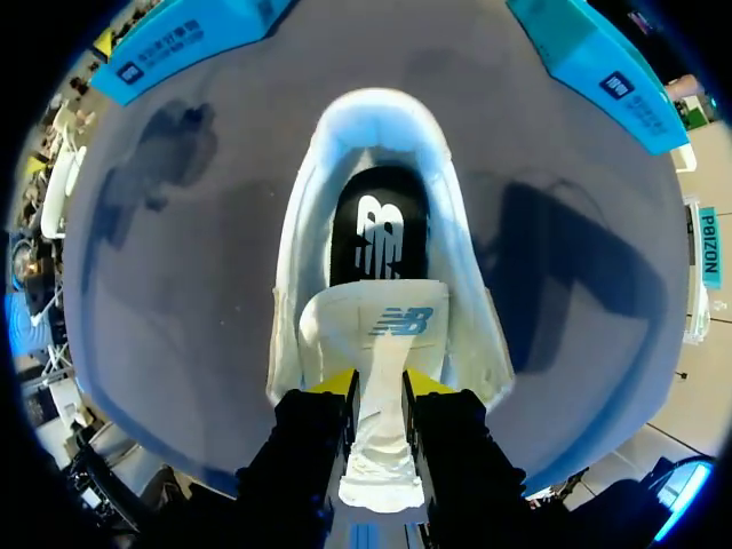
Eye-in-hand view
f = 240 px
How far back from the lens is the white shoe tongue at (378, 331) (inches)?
4.3 inches
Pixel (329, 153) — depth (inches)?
3.6 inches
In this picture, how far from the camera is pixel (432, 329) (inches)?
4.3 inches
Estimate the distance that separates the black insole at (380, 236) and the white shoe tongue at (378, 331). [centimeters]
5.3 centimeters
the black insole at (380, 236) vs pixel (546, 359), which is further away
pixel (546, 359)
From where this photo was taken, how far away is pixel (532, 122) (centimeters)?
18.7 centimeters
